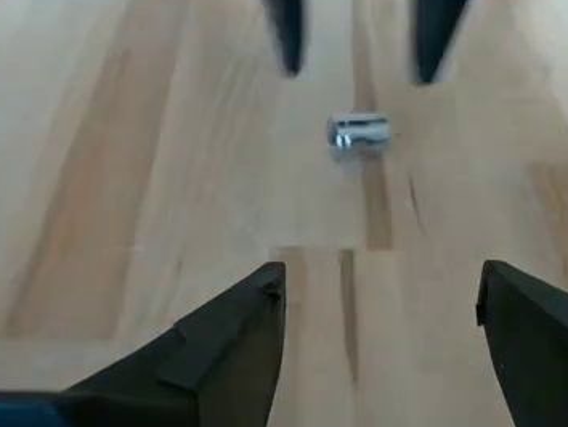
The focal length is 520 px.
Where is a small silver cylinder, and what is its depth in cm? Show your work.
Pixel: (360, 129)
Endpoints: (327, 136), (390, 130)
Size in the image = sqrt((390 - 327)^2 + (136 - 130)^2) = 63 px
Physical size ≈ 2.5 cm
Depth = focal length * physical size / size in the image = 520 * 2.5 / 63 = 20.6 cm
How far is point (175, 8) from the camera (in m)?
0.252
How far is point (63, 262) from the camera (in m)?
0.160
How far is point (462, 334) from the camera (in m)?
0.166
